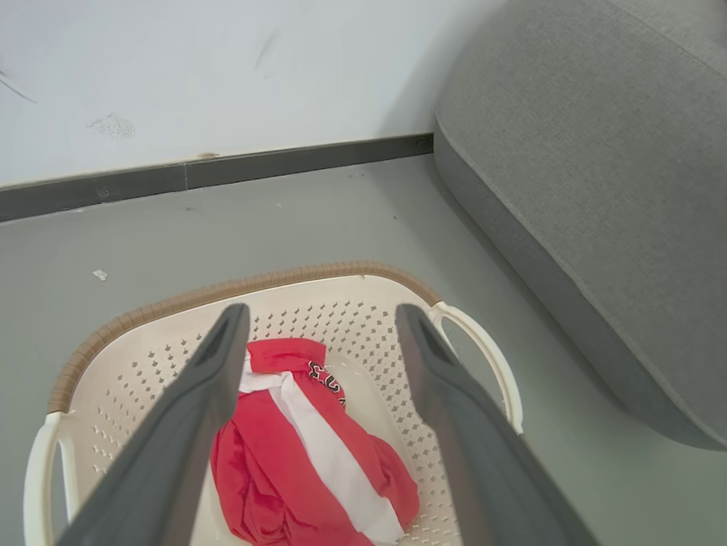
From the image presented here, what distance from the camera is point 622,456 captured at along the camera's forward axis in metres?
0.463

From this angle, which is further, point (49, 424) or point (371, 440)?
point (371, 440)

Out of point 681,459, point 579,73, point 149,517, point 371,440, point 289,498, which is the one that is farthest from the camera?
point 681,459

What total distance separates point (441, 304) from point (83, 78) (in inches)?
15.39

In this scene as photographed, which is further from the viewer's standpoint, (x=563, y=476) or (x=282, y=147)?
(x=282, y=147)

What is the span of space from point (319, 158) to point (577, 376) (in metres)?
0.469

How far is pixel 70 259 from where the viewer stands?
38.8 cm

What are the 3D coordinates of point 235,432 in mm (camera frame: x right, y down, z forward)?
(-108, 134, 307)

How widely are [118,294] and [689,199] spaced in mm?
557

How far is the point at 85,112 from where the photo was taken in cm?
34.8

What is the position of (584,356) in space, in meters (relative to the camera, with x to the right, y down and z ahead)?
(0.297, 0.112, 0.530)

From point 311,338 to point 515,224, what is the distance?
11.80 inches

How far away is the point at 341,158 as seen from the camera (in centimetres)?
59.3

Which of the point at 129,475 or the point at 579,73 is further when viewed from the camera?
the point at 579,73

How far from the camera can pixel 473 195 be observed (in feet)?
1.786

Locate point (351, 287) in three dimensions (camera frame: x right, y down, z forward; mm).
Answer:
(-11, 12, 318)

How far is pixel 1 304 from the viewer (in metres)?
0.342

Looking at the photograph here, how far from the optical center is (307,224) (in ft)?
1.700

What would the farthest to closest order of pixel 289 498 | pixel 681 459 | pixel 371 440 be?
pixel 681 459, pixel 371 440, pixel 289 498

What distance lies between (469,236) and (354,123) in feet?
0.811

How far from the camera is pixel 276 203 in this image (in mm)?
522

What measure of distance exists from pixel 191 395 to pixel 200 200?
0.470 meters

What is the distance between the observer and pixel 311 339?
36.9 centimetres
